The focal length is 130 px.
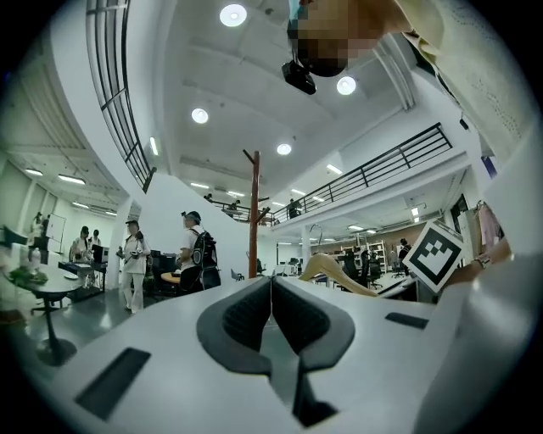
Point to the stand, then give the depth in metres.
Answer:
(253, 221), 0.603 metres

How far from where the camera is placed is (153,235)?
3.130m

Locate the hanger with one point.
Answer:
(339, 274)
